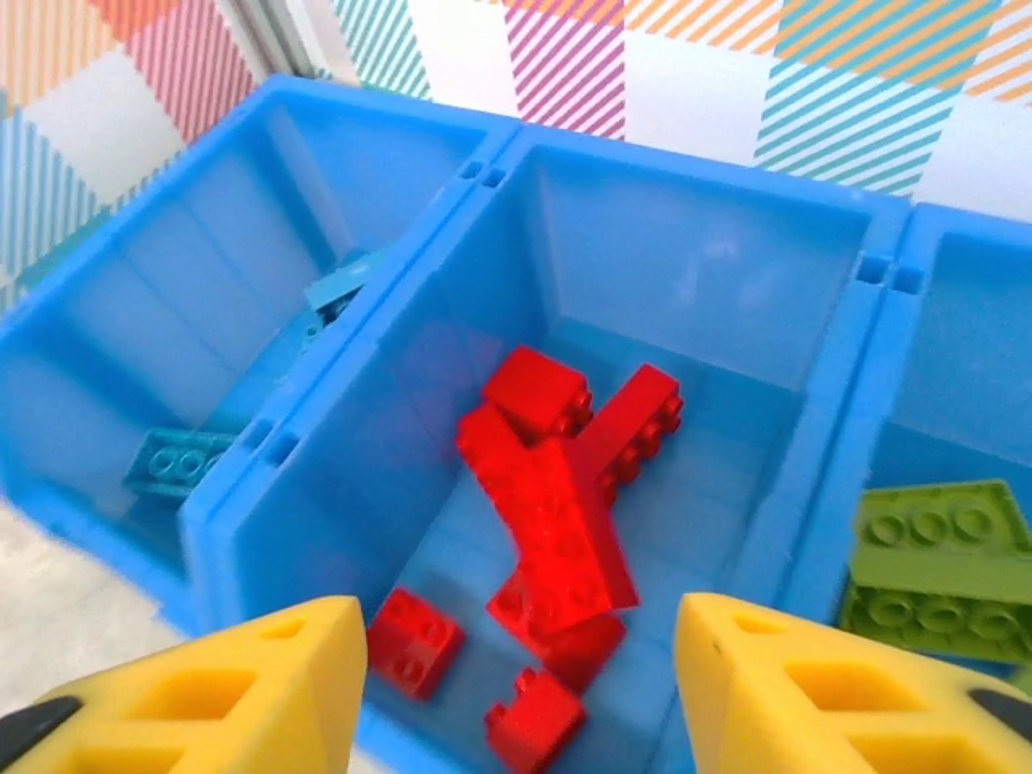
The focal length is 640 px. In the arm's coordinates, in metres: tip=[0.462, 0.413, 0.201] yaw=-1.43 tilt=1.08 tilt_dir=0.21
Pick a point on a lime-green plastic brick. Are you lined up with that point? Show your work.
Lime-green plastic brick: at (973, 516)
Going straight down, the gripper lands at: (580, 755)
Offset right in the picture ≈ 0.160 m
Offset up in the picture ≈ 0.077 m
Picture right, in the arm's axes = (cos(yaw), sin(yaw)) = (cos(-1.43), sin(-1.43)) = (0.140, -0.990)
Picture up, in the arm's axes = (-sin(yaw), cos(yaw)) = (0.990, 0.140)
Move = offset right × picture right + offset up × picture up = 0.160 × (0.140, -0.990) + 0.077 × (0.990, 0.140) = (0.099, -0.148) m
Goal = tip + move = (0.462, 0.413) + (0.099, -0.148) = (0.561, 0.265) m
Distance to move = √(0.099² + (-0.148)²) = 0.178 m
Lined up (within 0.02 m)? 0.178 ≥ 0.02, so no
